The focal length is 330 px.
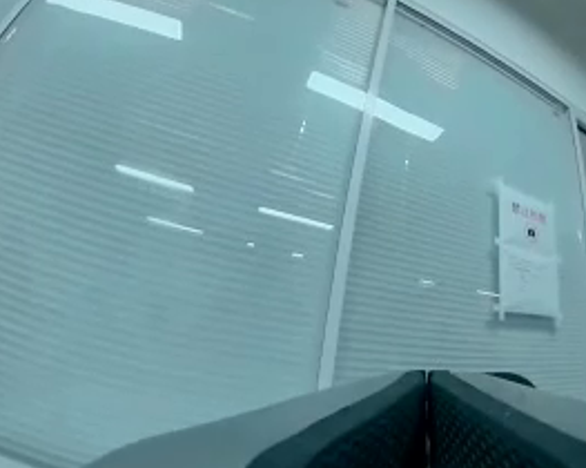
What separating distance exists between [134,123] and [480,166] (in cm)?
112.1

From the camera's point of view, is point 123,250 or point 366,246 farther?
point 366,246

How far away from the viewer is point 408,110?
1.081 meters

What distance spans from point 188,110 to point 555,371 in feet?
4.935

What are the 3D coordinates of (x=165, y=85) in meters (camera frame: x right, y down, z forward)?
(-0.366, -0.391, 0.919)

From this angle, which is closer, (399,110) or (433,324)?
(433,324)

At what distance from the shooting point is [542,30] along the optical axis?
4.983 feet

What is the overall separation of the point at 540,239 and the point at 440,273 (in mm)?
539

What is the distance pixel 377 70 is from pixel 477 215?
24.96 inches

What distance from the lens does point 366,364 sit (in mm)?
846

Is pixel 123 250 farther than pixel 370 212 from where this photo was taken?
No

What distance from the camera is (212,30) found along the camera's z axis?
0.990 metres

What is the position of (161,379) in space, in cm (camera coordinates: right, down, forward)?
(-30.5, 31.8, 76.1)

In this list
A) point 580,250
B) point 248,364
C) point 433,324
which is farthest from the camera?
point 580,250

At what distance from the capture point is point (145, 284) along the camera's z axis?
80.3 centimetres

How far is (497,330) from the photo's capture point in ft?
3.101

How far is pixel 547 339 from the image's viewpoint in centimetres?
97.5

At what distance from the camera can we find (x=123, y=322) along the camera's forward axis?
30.51 inches

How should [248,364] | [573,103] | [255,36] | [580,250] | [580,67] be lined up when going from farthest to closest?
1. [580,67]
2. [573,103]
3. [580,250]
4. [255,36]
5. [248,364]

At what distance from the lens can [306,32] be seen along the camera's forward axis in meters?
1.064

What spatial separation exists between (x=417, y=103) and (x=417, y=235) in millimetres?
504

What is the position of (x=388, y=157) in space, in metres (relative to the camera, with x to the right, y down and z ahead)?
(0.291, -0.244, 1.014)

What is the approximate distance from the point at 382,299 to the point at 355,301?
0.079 meters
